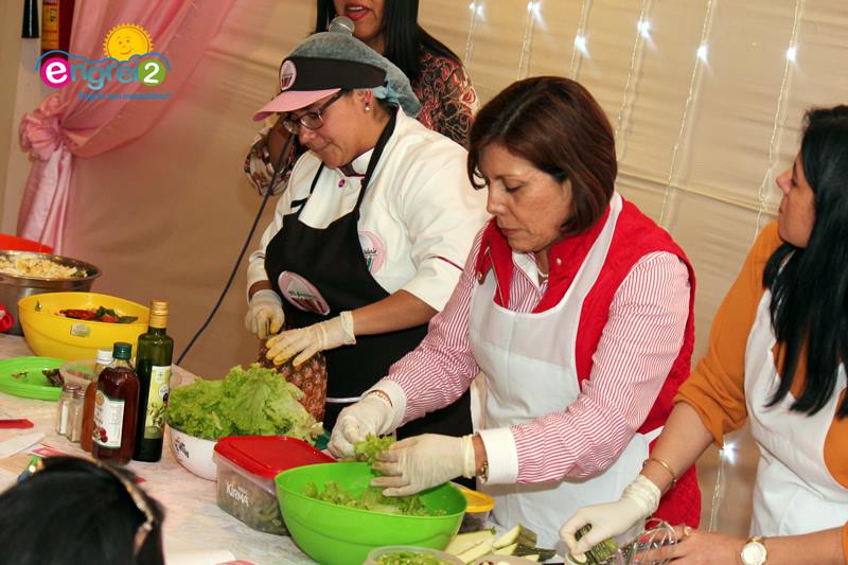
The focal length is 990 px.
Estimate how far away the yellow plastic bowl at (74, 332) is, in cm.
266.2
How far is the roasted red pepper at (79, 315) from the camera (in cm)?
278.5
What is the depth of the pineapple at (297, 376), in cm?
248.6
